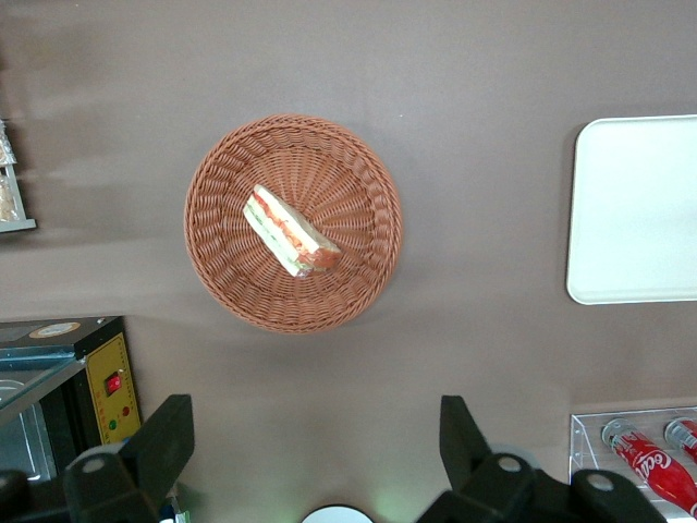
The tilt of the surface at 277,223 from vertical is 51 degrees.
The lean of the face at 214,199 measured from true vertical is 36 degrees.
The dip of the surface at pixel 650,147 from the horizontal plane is 0 degrees.
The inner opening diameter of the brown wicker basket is 27.6 centimetres.
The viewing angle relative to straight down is 12 degrees.
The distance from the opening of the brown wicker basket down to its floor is 4.2 centimetres.
